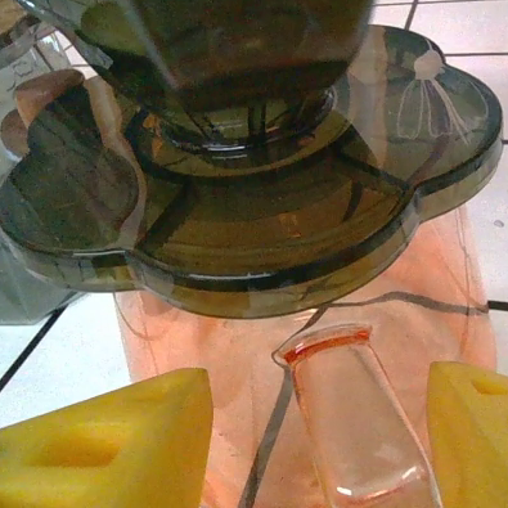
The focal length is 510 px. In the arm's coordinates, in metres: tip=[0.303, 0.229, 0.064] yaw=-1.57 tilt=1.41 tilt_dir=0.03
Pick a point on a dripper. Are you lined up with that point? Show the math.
Dripper: at (242, 32)
Where the gripper would land if lowered vertically: (317, 392)
Error right in the image ≈ 0.000 m
Error up in the image ≈ 0.009 m
Image right, in the arm's axes = (cos(yaw), sin(yaw)) = (cos(-1.57), sin(-1.57)) = (0.001, -1.000)
Image up, in the arm's axes = (-sin(yaw), cos(yaw)) = (1.000, 0.001)
Move = error right × image right + error up × image up = 0.000 × (0.001, -1.000) + 0.009 × (1.000, 0.001) = (0.009, 0.000) m
Target = tip + move = (0.303, 0.229) + (0.009, 0.000) = (0.312, 0.229) m
Distance to move = √(0.009² + 0.000²) = 0.009 m
Lined up (within 0.02 m)? 0.009 < 0.02, so yes
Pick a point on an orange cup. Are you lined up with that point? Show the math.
Orange cup: at (448, 315)
Where the gripper would land if lowered vertically: (317, 392)
Error right in the image ≈ 0.036 m
Error up in the image ≈ 0.059 m
Image right, in the arm's axes = (cos(yaw), sin(yaw)) = (cos(-1.57), sin(-1.57)) = (0.001, -1.000)
Image up, in the arm's axes = (-sin(yaw), cos(yaw)) = (1.000, 0.001)
Move = error right × image right + error up × image up = 0.036 × (0.001, -1.000) + 0.059 × (1.000, 0.001) = (0.059, -0.036) m
Target = tip + move = (0.303, 0.229) + (0.059, -0.036) = (0.362, 0.193) m
Distance to move = √(0.059² + (-0.036)²) = 0.069 m
Lined up (within 0.02 m)? 0.069 ≥ 0.02, so no
